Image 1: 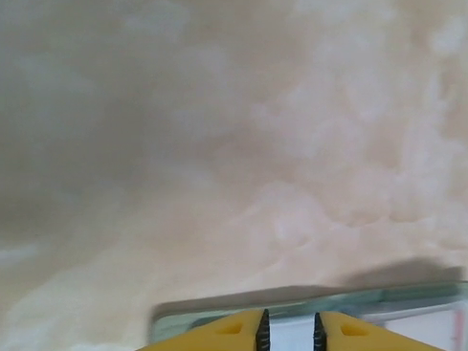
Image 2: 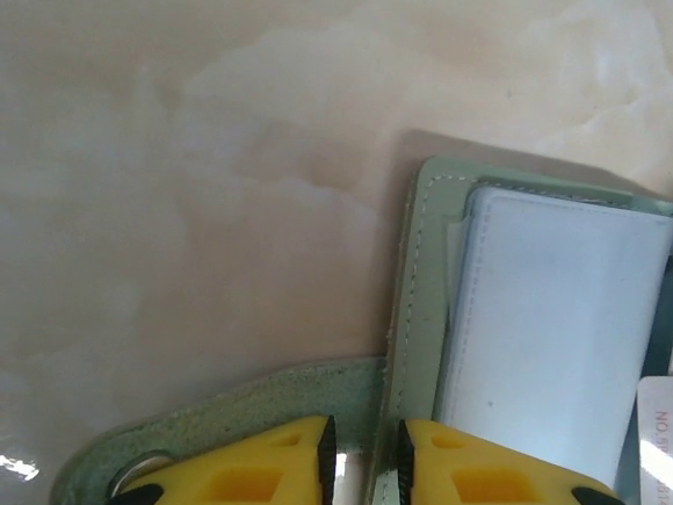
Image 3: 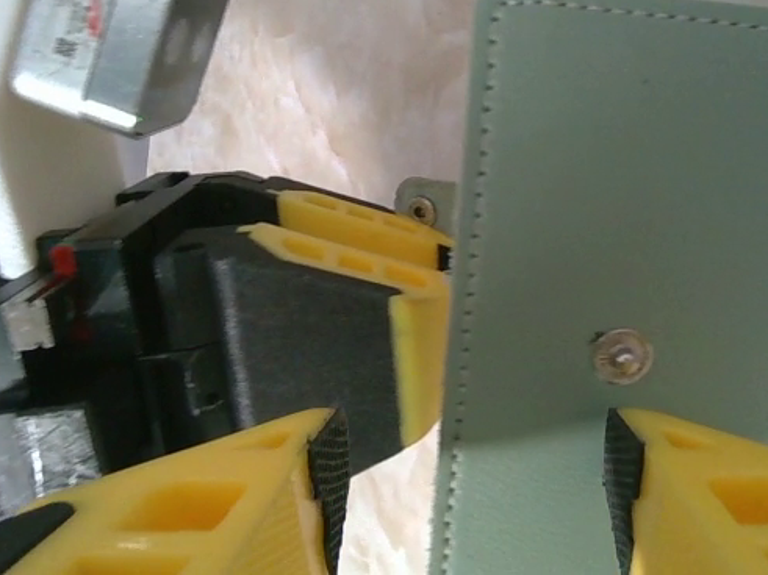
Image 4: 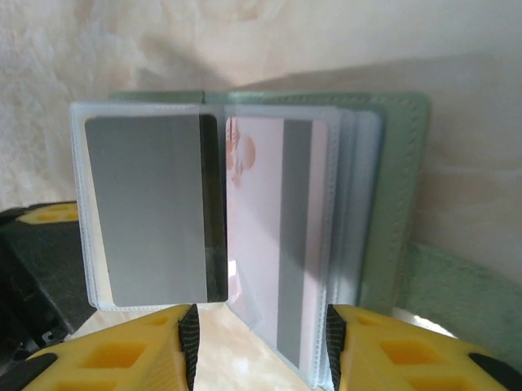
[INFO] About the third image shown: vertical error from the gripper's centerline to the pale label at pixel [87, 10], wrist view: 0.06 meters up.
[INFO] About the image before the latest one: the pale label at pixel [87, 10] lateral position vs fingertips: 0.07 meters left.
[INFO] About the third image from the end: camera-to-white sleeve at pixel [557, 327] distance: 0.10 meters.
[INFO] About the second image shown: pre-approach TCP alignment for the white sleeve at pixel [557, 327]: 0.04 meters right, 0.02 meters up.
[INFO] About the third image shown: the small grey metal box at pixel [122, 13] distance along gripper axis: 0.05 meters.
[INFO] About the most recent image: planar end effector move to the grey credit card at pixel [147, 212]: 0.05 meters left, 0.01 meters up.
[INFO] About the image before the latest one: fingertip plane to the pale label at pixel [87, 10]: 0.05 meters.
